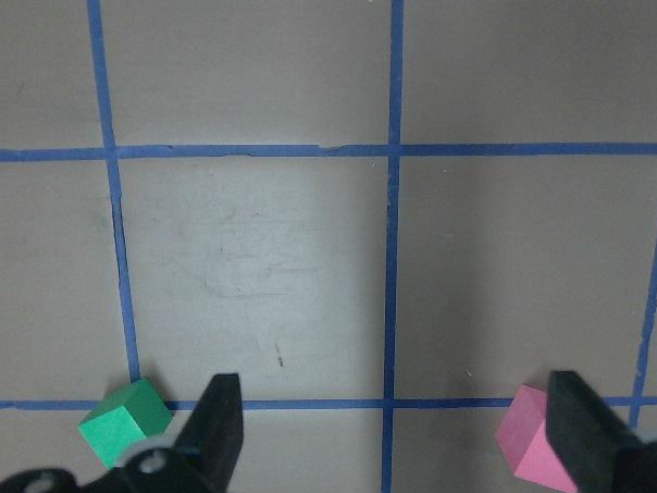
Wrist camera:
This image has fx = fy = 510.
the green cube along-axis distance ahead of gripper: 24.1 cm.
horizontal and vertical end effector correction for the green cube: 21.0 cm to the left / 14.7 cm down.
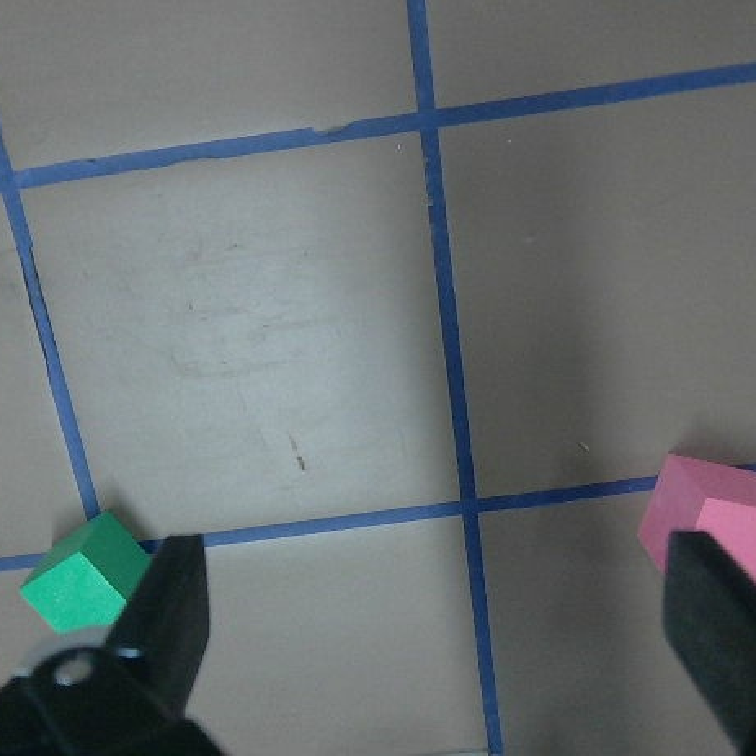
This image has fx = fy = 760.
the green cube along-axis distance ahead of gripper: 25.5 cm.
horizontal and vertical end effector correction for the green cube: 19.0 cm to the left / 14.6 cm down.
